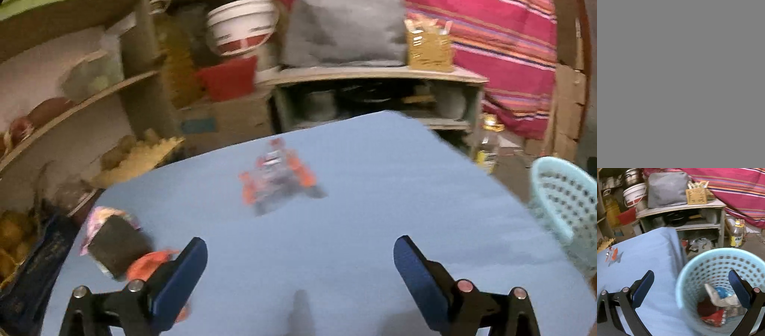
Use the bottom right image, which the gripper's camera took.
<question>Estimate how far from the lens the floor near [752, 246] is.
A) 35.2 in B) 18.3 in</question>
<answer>A</answer>
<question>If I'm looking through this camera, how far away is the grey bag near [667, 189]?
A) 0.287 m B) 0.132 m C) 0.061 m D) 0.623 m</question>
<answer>D</answer>
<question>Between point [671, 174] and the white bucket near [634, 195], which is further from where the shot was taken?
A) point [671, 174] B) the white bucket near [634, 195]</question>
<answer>B</answer>
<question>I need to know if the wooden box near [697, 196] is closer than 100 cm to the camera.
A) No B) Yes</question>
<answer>B</answer>
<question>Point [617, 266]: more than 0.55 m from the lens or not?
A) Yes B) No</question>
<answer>B</answer>
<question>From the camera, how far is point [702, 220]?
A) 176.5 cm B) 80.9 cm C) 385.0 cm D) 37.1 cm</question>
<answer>B</answer>
